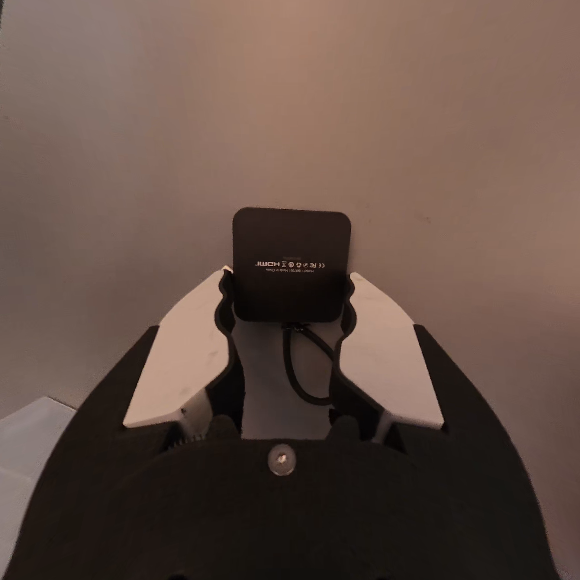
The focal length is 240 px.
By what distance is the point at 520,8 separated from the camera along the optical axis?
0.358ft

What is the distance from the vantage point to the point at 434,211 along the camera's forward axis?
13.5cm

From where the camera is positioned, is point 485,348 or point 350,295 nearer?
point 350,295

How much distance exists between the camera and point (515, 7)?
109 millimetres

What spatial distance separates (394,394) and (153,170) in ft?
0.535

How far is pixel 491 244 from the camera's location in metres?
0.138

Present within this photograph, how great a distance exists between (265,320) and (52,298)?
0.153 meters

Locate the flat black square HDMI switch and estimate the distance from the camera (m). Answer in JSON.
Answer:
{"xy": [291, 263], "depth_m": 0.133}

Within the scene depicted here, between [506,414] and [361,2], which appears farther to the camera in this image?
[506,414]

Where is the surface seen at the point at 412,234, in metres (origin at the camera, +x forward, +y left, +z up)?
(0.140, -0.070, 0.032)

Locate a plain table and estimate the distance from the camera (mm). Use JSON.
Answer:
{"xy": [282, 109], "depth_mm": 128}

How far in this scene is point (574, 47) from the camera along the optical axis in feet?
0.365

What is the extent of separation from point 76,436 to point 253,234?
102 millimetres

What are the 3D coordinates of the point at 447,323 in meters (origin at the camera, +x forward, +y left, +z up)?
(0.152, -0.099, -0.021)

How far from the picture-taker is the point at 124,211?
148 mm

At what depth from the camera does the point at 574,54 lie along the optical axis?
0.112 m

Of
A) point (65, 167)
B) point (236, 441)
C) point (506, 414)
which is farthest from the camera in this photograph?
point (506, 414)

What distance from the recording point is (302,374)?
0.170m

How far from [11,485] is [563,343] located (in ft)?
1.103
